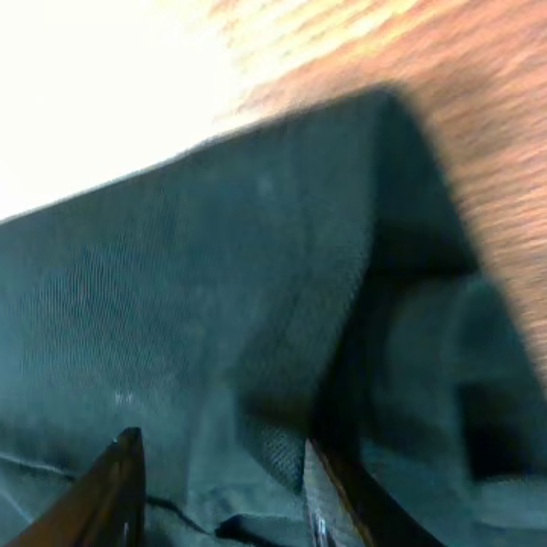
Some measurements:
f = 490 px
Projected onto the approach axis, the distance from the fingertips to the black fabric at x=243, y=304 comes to 3.6 cm.
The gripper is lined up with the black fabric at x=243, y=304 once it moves 0.2 cm to the right and 1.3 cm up.
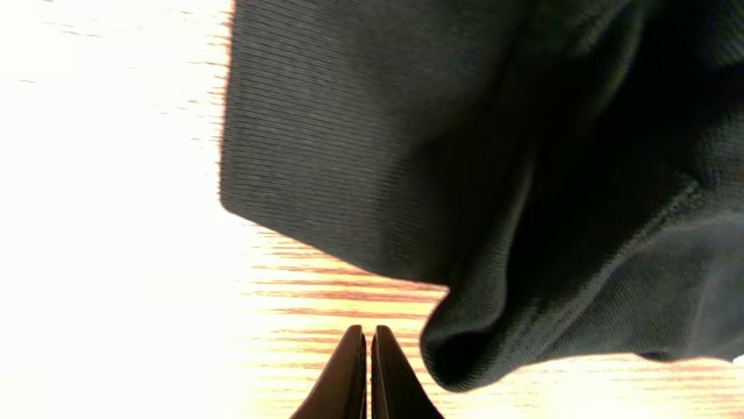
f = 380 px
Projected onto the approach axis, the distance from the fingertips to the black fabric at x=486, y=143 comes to 1.9 cm.
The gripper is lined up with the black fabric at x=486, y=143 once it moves 2.9 cm to the right and 4.6 cm up.
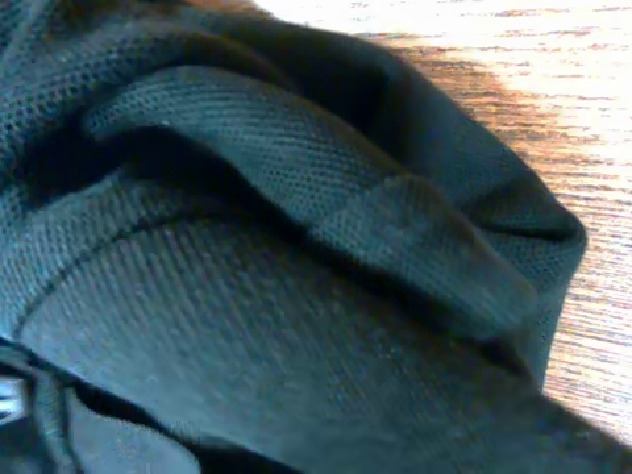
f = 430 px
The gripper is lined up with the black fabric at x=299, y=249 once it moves 0.8 cm to the left and 4.5 cm up.
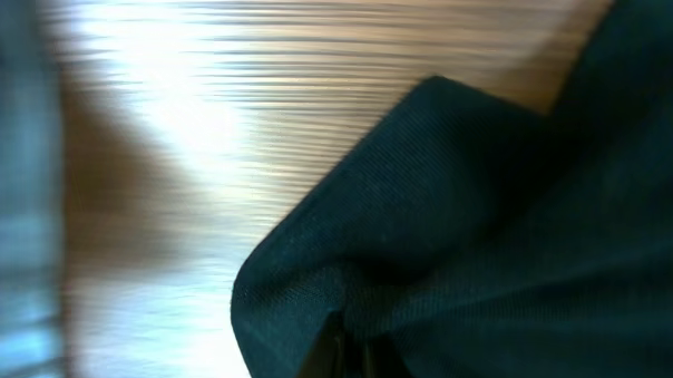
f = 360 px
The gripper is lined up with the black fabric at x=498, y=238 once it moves 4.6 cm to the right and 1.1 cm up.
